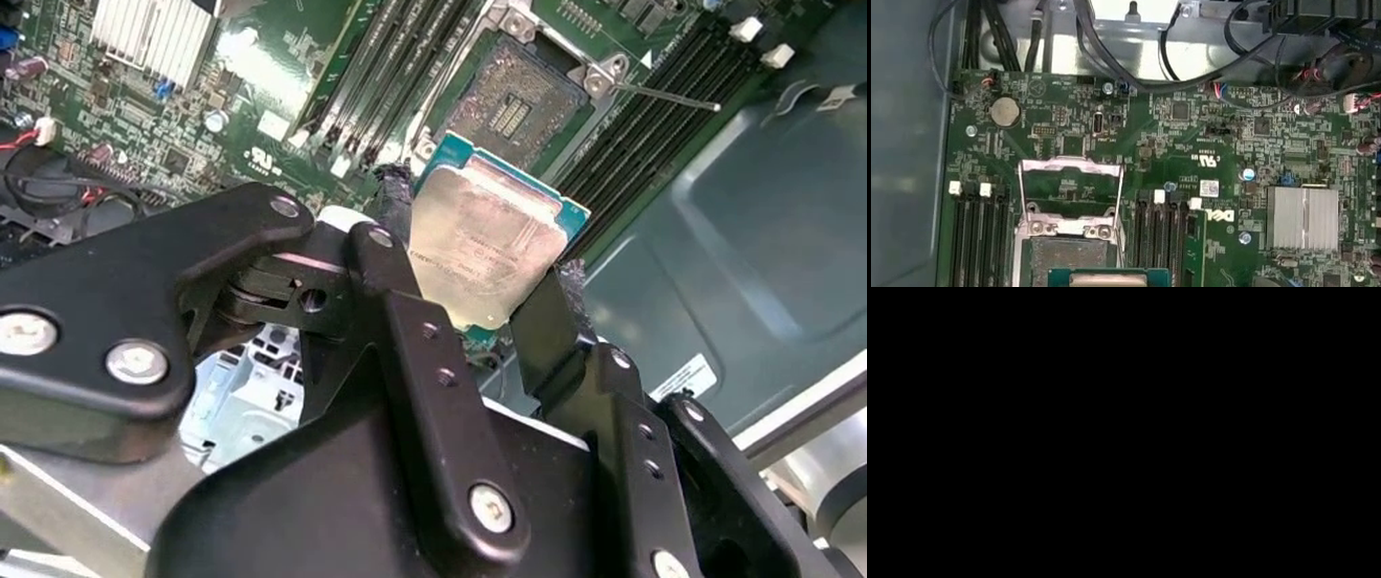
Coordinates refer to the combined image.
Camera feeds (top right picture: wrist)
the finned heatsink at (x=1299, y=217) grasp width (inches)	1.8
